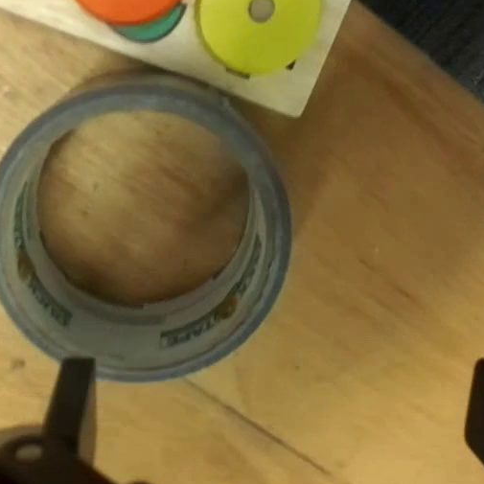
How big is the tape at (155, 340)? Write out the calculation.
Real span: about 9.0 cm
Opposite edges: (13, 321), (263, 142)
Span in the image = sqrt((263 - 13)^2 + (321 - 142)^2) = 307 px
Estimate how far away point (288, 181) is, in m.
0.24
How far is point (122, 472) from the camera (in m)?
0.29
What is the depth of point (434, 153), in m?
0.24
